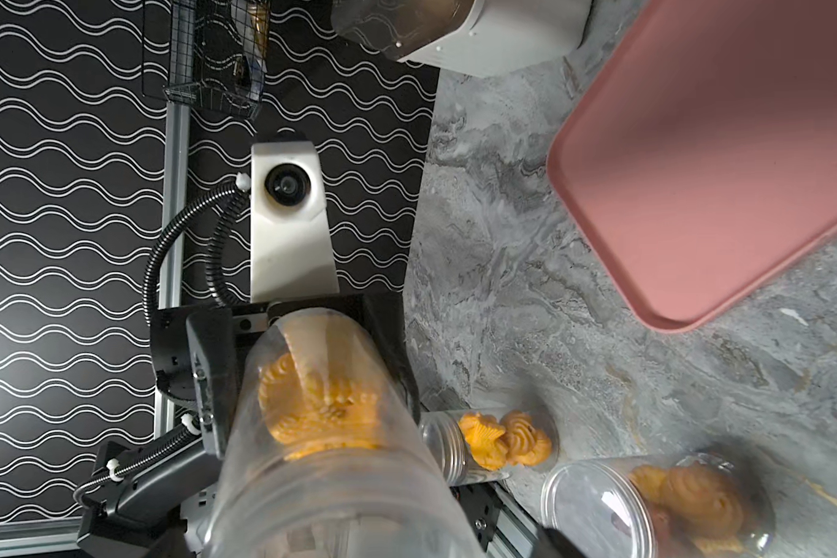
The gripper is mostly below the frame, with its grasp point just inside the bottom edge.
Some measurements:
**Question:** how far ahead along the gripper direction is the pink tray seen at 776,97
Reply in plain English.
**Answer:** Only counting the approach direction, the pink tray seen at 776,97 is forward of the fingertip plane by 0.23 metres.

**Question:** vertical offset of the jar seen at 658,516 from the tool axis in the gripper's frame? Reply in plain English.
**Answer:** For the arm to point straight at the jar seen at 658,516, its up/down shift in the gripper's own frame is 0.11 metres down.

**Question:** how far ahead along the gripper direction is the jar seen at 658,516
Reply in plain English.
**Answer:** Only counting the approach direction, the jar seen at 658,516 is forward of the fingertip plane by 0.10 metres.

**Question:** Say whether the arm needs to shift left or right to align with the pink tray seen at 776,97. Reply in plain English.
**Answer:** Relative to the gripper, the pink tray seen at 776,97 is on the right.

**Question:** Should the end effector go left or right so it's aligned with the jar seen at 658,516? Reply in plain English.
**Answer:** Relative to the end effector, the jar seen at 658,516 falls on the right.

